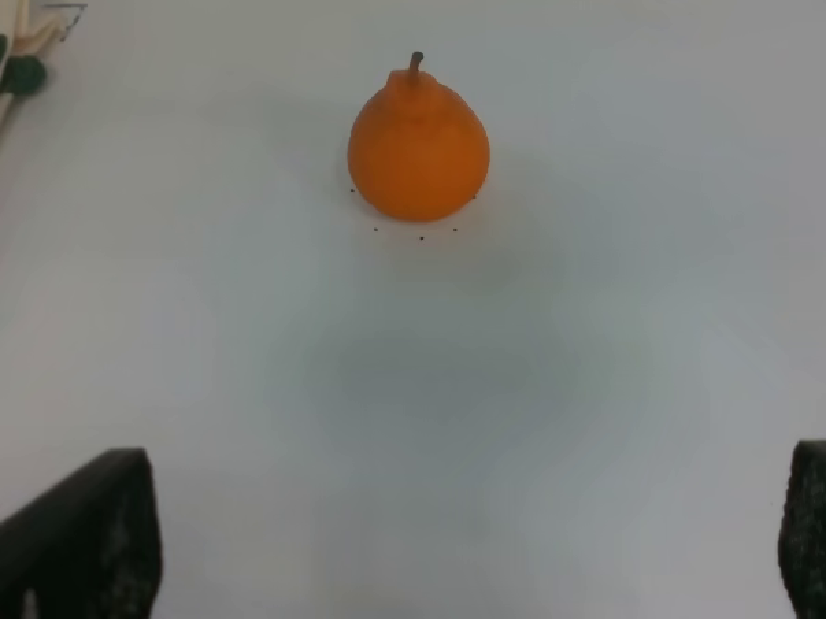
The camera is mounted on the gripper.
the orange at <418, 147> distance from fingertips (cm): 30.1
